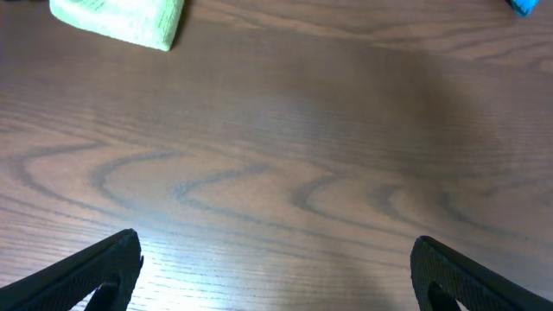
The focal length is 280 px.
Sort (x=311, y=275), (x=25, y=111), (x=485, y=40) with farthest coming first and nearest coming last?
(x=485, y=40) → (x=25, y=111) → (x=311, y=275)

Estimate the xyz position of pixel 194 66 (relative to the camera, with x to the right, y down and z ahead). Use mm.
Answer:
(-100, -111, 354)

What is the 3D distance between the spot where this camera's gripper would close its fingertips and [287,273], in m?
0.24

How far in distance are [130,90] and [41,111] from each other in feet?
0.36

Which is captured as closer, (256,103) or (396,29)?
(256,103)

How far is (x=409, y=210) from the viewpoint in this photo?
328 millimetres

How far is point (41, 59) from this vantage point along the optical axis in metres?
0.35

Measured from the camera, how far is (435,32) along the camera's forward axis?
1.227 ft

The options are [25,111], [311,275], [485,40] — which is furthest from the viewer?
[485,40]

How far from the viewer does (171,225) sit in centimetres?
31.7

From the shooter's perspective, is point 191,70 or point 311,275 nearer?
point 311,275

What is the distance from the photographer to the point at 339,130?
0.34 meters

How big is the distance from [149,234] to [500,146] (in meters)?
0.43

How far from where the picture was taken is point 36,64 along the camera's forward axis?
1.142 feet

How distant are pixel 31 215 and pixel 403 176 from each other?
433 mm

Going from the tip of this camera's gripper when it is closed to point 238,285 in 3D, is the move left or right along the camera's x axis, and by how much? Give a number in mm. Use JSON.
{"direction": "left", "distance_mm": 38}

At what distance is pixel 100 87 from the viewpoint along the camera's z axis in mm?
345

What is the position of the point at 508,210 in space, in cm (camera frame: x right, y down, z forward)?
(28.0, 6.7, 33.1)

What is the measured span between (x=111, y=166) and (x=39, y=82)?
5.68 inches

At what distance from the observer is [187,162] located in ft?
1.08

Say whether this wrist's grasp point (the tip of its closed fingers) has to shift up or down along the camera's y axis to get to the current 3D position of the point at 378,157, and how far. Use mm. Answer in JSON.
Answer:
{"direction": "up", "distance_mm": 31}

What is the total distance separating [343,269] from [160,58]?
33.8 centimetres

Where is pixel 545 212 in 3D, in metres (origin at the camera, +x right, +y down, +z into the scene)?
(0.324, 0.069, 0.332)

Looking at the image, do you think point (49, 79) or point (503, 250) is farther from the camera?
point (49, 79)

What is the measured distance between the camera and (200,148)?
334 mm

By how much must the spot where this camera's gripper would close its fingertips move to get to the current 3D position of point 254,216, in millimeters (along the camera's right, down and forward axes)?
(-22, 36, 226)

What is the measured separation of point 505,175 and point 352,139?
0.19 metres
